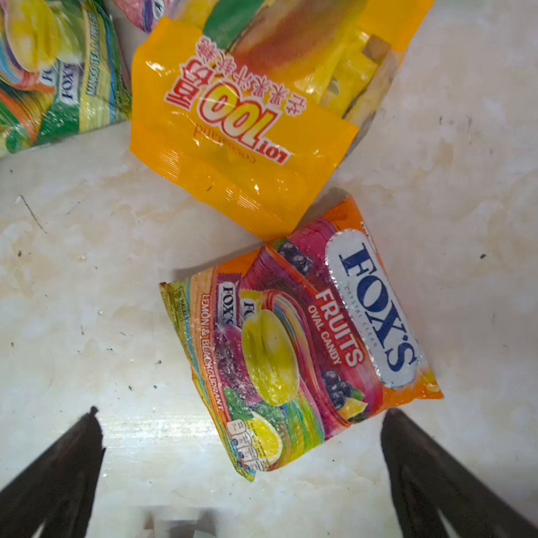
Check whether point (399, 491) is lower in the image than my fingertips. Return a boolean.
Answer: True.
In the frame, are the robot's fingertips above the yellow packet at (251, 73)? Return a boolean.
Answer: False.
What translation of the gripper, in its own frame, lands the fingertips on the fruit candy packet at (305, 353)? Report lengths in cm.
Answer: Move 4.0 cm right, 4.2 cm down and 7.3 cm forward.
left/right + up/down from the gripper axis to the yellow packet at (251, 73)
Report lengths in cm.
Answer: The sideways and vertical offset from the gripper's axis to the yellow packet at (251, 73) is 0.9 cm right and 9.7 cm up.
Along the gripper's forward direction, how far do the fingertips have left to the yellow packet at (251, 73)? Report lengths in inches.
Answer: Roughly 5.4 in.
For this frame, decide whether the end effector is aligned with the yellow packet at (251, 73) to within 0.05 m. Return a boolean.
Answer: false
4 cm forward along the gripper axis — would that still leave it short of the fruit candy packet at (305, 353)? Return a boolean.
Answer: true
